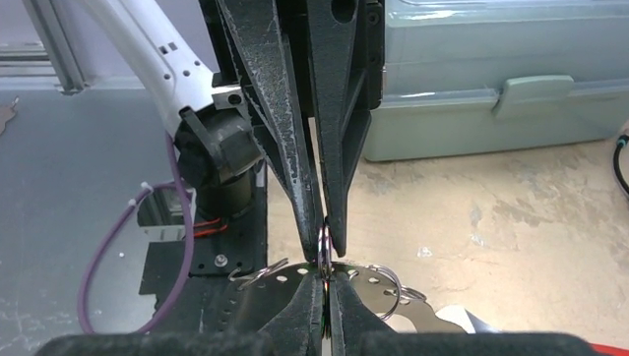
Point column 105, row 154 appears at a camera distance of 58.7 cm.
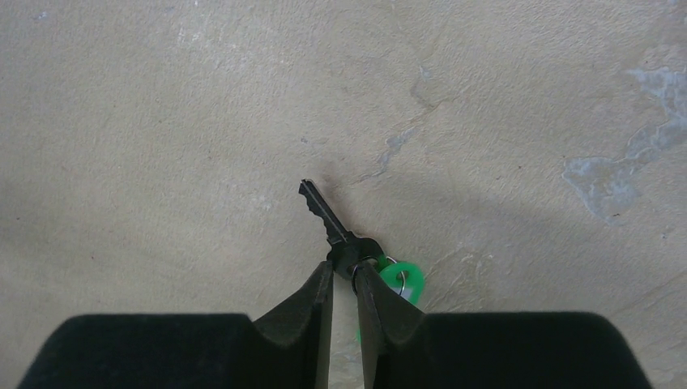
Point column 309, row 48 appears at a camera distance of 13.2 cm.
